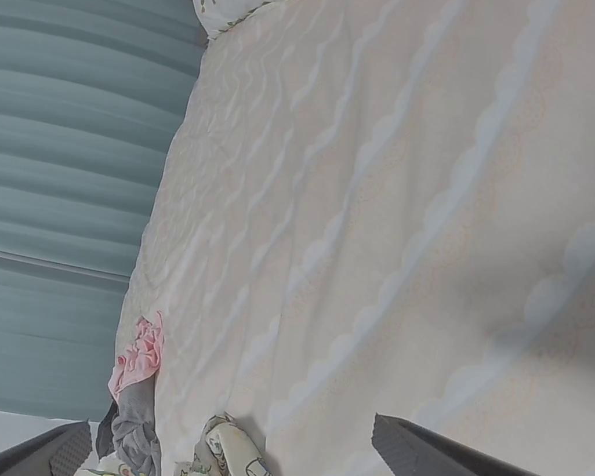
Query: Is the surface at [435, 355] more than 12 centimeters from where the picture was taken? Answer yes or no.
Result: yes
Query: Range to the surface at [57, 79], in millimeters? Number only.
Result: 999
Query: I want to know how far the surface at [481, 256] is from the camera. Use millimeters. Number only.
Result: 153
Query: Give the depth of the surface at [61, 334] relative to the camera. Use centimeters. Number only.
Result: 148.3
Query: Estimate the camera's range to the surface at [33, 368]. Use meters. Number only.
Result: 1.461
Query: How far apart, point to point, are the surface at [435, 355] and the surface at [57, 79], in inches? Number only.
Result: 63.5
